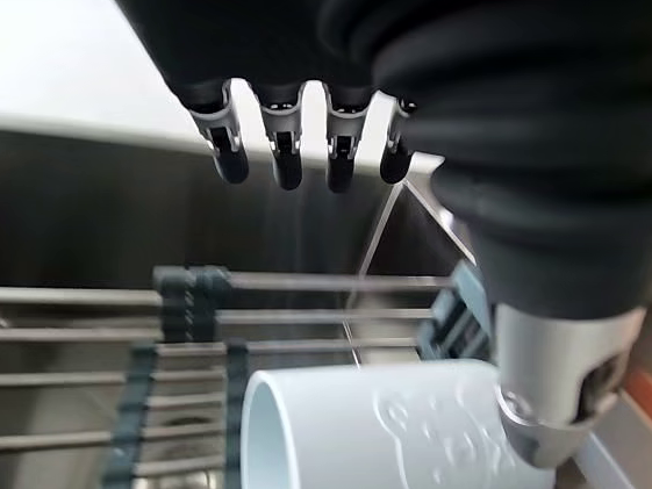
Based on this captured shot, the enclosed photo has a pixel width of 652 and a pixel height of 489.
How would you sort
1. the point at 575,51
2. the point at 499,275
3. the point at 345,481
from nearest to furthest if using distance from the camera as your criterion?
the point at 575,51, the point at 499,275, the point at 345,481

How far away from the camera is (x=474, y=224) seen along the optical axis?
0.063 metres

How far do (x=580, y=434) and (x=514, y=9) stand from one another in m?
0.085

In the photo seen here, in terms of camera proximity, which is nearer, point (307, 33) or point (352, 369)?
point (307, 33)

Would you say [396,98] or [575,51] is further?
[396,98]

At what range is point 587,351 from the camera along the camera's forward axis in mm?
65

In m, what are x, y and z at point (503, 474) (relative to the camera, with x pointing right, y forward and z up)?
(0.077, 0.150, -0.100)

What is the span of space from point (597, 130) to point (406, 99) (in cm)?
3.0

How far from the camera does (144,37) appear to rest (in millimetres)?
78

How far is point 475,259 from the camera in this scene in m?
0.072

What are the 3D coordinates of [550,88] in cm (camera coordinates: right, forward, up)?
(2.8, 4.6, 1.9)

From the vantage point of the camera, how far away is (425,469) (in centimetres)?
14.4

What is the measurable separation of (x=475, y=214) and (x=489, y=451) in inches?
5.58

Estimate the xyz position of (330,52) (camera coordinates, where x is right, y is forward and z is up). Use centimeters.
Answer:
(0.1, 7.6, 3.9)

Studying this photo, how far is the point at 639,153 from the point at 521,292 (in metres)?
0.028

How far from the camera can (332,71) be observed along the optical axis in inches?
3.36

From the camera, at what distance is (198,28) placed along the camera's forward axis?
0.239ft

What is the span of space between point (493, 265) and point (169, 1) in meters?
0.074

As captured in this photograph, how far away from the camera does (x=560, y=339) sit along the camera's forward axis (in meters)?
0.065

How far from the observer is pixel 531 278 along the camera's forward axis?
0.061 metres

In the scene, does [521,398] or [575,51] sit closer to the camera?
[575,51]

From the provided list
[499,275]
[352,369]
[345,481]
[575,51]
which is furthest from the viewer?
[352,369]
